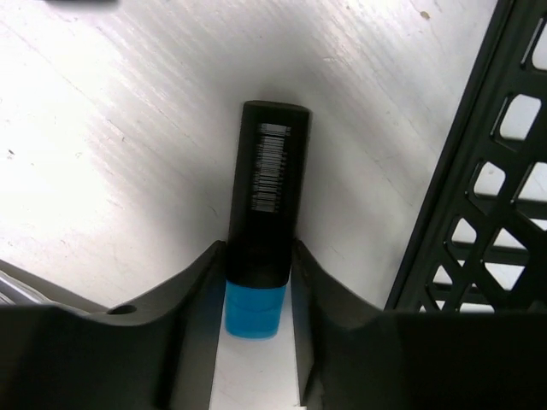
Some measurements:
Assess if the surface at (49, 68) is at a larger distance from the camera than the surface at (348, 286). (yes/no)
No
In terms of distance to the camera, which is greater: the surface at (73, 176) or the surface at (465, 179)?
The surface at (73, 176)
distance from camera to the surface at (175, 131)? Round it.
12 centimetres
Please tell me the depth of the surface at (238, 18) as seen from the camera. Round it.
11 centimetres
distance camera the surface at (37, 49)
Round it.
11 centimetres
